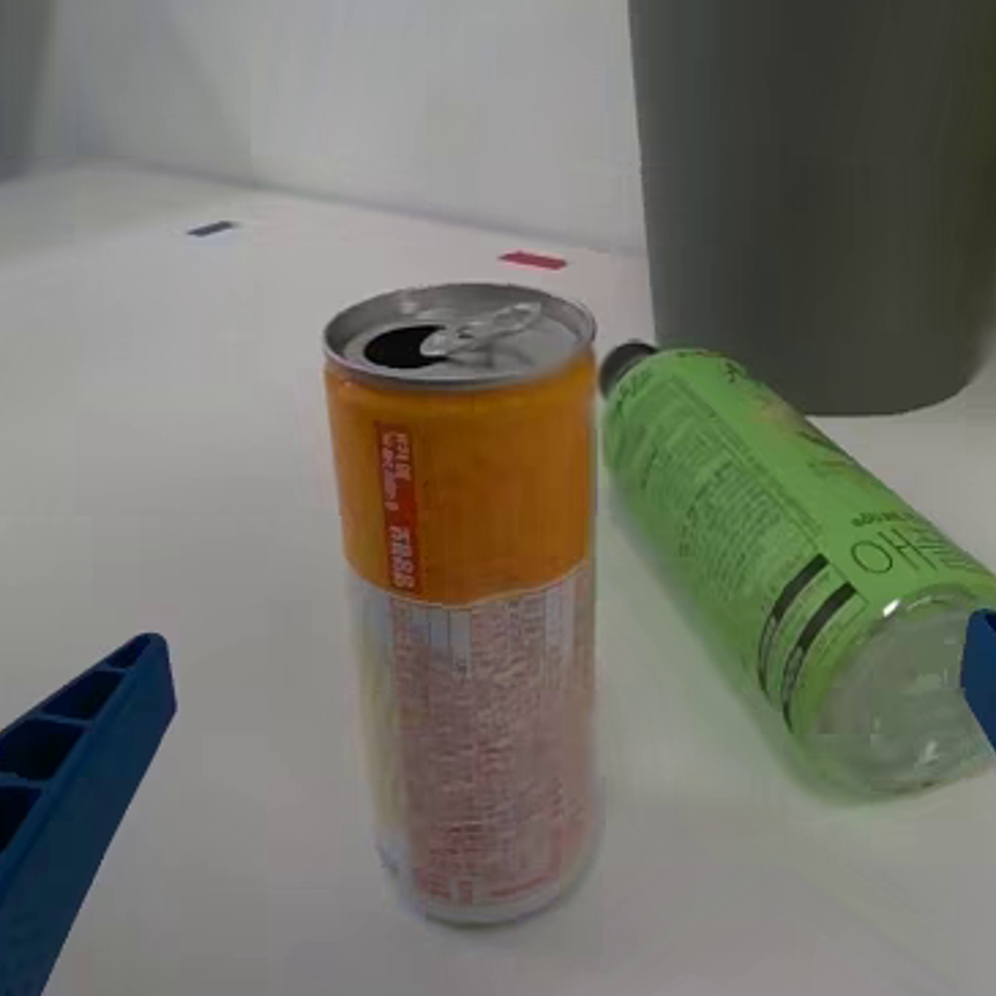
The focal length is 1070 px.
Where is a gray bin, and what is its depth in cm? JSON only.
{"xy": [833, 118], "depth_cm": 41.9}
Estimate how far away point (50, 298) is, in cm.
64.0
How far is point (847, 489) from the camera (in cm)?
28.3
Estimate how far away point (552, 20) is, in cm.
67.6
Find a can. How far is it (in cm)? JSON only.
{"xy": [465, 459], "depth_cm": 18.7}
